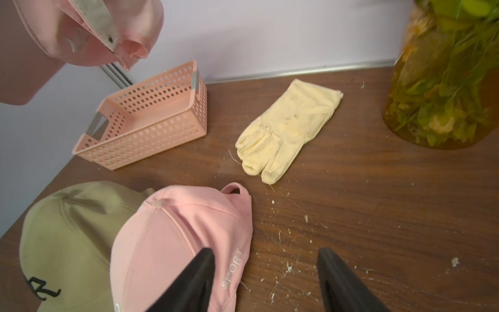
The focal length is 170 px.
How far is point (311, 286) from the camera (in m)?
0.22
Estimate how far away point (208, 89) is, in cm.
54.8
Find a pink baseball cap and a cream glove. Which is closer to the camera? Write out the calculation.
Pink baseball cap: pixel (186, 219), depth: about 21.3 cm
Cream glove: pixel (269, 144), depth: about 34.8 cm
Compare the depths: 21.3 < 34.8
Closer to the camera: pink baseball cap
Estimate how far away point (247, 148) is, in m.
0.35
